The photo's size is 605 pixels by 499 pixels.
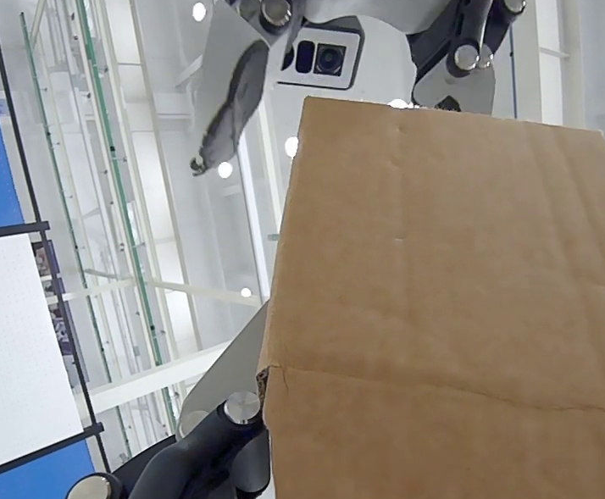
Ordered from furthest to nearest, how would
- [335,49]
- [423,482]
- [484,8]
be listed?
1. [335,49]
2. [484,8]
3. [423,482]

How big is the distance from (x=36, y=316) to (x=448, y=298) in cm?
308.2

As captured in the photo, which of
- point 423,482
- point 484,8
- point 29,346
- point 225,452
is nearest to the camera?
point 423,482

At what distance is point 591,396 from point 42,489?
11.386 ft

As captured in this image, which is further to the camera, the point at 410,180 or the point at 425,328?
the point at 410,180

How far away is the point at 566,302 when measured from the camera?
0.249 feet

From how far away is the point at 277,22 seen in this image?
0.132 meters

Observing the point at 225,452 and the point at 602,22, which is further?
the point at 602,22

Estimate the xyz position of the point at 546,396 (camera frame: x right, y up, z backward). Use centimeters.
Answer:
(4.1, -2.5, -6.5)

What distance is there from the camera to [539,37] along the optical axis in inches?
99.10

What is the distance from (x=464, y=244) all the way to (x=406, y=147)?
0.030 metres

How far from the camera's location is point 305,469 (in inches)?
2.25

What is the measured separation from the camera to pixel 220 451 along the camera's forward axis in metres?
0.077

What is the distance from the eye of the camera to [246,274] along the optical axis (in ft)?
14.182

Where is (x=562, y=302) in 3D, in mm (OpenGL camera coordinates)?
(49, -10, -76)

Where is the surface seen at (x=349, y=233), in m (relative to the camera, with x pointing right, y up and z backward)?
(0.008, 0.003, -0.084)

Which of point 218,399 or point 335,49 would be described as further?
point 335,49

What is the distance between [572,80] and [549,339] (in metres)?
3.447

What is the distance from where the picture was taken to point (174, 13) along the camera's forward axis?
4095 millimetres

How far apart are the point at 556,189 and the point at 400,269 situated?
0.047 meters

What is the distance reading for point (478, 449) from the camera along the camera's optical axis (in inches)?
2.36

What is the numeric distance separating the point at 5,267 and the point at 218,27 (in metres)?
2.950

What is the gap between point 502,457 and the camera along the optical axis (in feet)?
0.194
